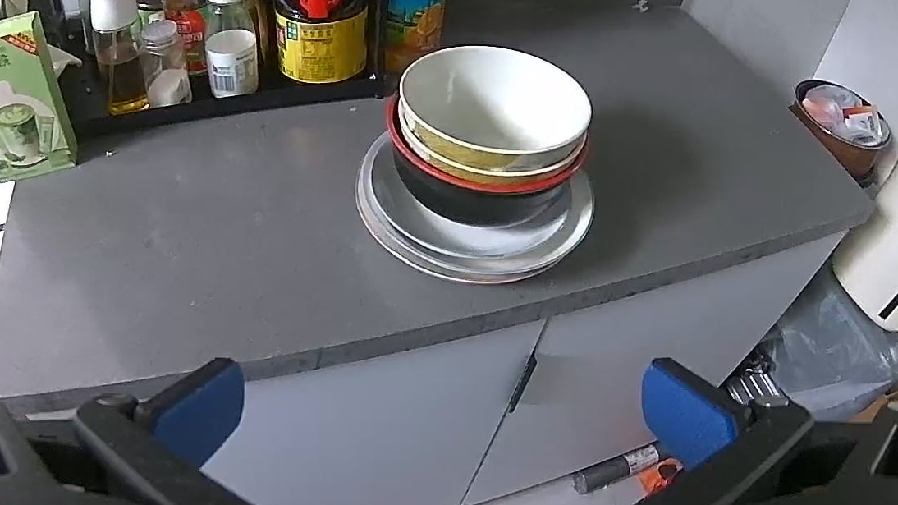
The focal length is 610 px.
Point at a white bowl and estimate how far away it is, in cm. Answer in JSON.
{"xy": [490, 108], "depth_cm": 54.7}
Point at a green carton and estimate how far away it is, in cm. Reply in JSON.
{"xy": [2, 64], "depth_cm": 43.2}
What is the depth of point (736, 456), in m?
0.07
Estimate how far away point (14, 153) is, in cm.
49.8
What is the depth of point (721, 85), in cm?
81.1
